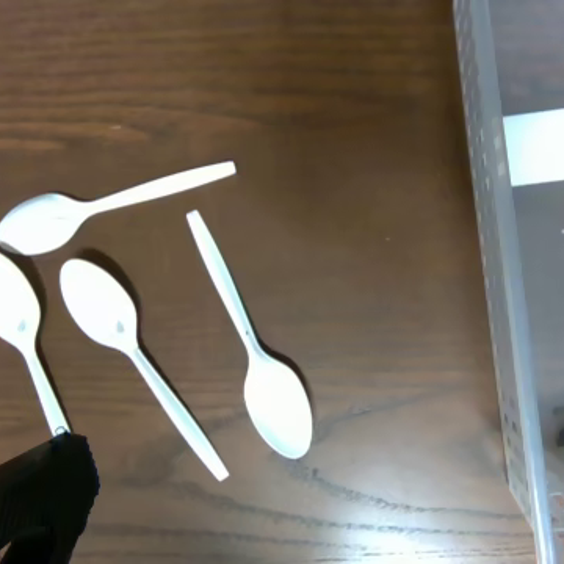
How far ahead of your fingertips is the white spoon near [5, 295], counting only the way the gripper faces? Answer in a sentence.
For the fingertips to be even with the white spoon near [5, 295], the arm must advance 22.1 cm.

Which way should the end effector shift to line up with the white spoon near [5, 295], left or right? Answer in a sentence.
Horizontally, the white spoon near [5, 295] is offset from the gripper to the left.

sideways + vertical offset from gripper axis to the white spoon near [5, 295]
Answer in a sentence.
To center the white spoon near [5, 295] on the tool axis, the gripper moves 20.8 cm left and 8.0 cm down.

